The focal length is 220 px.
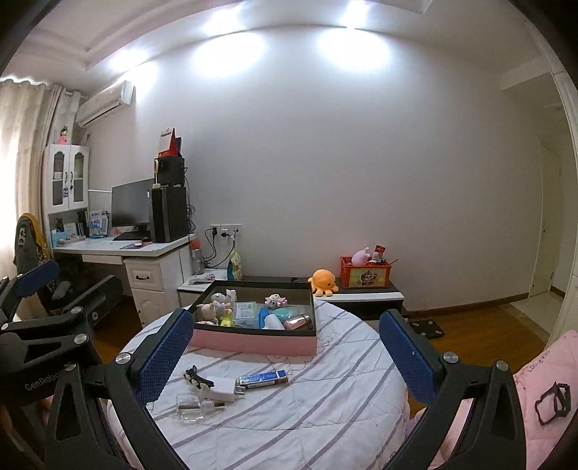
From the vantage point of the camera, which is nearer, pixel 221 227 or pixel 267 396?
pixel 267 396

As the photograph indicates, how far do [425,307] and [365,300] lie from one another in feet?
2.853

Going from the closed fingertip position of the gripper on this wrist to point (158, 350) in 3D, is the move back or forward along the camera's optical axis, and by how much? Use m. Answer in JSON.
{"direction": "back", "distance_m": 0.058}

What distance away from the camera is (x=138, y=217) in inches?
58.51

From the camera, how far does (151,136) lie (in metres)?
1.506

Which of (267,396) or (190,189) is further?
(190,189)

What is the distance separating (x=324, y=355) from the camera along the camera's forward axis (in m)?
0.384

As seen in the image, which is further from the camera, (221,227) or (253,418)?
(221,227)

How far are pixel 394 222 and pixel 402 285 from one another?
51.7 centimetres

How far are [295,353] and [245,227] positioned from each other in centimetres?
129.9

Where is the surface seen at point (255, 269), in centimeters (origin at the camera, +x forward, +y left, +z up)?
(166.7, 21.5, -16.7)

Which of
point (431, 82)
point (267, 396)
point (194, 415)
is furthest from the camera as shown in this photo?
point (431, 82)

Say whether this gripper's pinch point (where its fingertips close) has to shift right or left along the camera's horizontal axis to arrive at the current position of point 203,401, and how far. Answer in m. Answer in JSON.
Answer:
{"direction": "left", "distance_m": 0.117}

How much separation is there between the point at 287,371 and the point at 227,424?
147 millimetres

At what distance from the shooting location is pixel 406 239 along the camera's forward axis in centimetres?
153.1

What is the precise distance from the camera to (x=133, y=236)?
1477 millimetres

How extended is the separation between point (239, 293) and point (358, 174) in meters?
1.257

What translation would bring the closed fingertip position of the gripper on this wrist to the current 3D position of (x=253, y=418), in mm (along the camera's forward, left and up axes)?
(115, 45, -204)

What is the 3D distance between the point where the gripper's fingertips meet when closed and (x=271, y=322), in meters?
0.311

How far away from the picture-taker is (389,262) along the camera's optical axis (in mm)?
1576

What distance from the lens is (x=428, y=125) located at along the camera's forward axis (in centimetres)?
132.0

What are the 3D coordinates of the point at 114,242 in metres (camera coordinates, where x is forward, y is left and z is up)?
(1.414, 1.361, 0.042)

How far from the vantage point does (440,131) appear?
1.314m

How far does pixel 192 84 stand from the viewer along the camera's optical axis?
4.545ft

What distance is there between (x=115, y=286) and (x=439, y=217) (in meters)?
1.940

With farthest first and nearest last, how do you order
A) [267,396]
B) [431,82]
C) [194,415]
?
[431,82] → [267,396] → [194,415]

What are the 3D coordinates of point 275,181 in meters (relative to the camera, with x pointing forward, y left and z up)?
(1.522, 0.058, 0.466)
